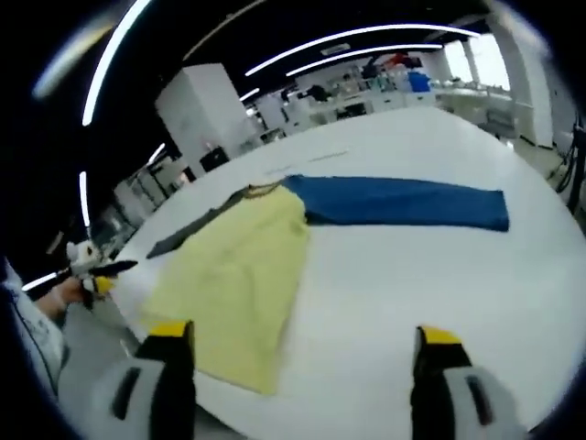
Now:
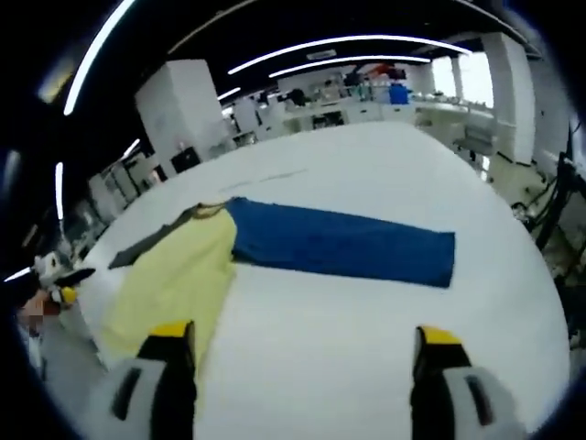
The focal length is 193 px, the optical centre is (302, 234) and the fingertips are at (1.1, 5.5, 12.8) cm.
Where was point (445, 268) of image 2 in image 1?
[501, 216]
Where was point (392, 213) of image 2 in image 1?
[443, 176]
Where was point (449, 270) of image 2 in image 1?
[505, 217]
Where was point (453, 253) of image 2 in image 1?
[505, 205]
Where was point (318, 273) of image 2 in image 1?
[395, 225]
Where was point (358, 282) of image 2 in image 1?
[431, 230]
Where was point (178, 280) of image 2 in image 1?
[238, 253]
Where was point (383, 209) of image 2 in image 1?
[434, 174]
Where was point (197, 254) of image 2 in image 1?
[258, 226]
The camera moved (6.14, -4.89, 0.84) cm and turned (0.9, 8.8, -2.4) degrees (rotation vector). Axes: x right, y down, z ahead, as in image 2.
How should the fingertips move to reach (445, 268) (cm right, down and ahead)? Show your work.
Same point in image 1: (501, 216)
Lens distortion: too large to triangulate
Estimated depth: about 16.4 cm
Right of the camera: about 15.5 cm
Down from the camera: about 3.7 cm
From the fingertips = (right, down, depth) - fingertips = (15.5, 3.7, 16.4) - (1.1, 5.5, 12.8) = (14.4, -1.8, 3.6) cm
Between the fingers? no
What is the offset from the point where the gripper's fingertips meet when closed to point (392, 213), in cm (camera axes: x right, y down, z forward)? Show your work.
Same point in image 1: (443, 176)
Lens distortion: too large to triangulate
Estimated depth: about 27.0 cm
Right of the camera: about 13.8 cm
Down from the camera: about -3.3 cm
From the fingertips = (right, down, depth) - fingertips = (13.8, -3.3, 27.0) - (1.1, 5.5, 12.8) = (12.7, -8.8, 14.2) cm
Between the fingers? no
